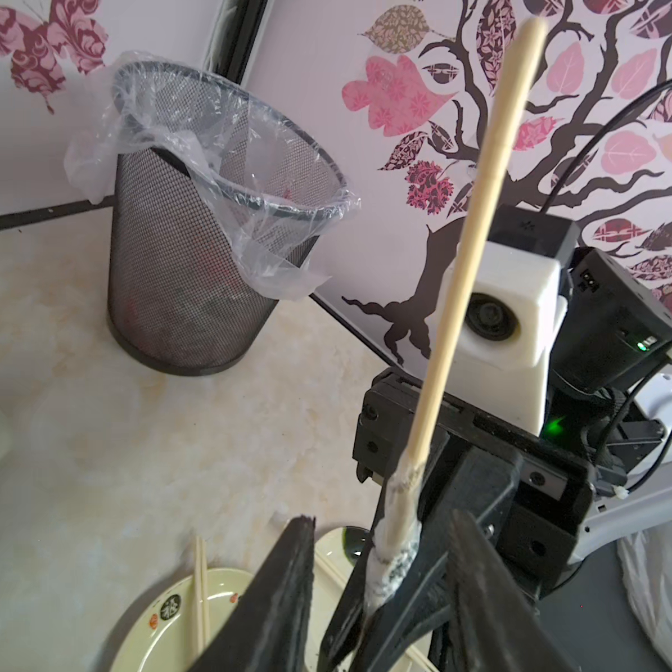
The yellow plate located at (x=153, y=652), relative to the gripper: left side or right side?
left
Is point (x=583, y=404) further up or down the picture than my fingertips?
up
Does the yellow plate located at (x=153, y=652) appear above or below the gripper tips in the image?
below
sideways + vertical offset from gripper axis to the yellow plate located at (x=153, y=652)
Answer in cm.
left 18.2, then down 27.5
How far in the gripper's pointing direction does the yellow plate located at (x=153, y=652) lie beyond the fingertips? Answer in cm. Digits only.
9.8
